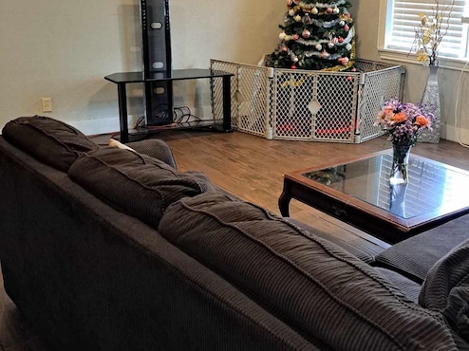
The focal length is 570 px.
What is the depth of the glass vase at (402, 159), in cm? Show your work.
Endpoints: (402, 140), (399, 184)
True span ≈ 23.2 cm
Span in the image = sqrt((402 - 399)^2 + (184 - 140)^2) = 44 px
Distance = focal length * true span / span in the image = 570 * 23.2 / 44 = 300.5 cm
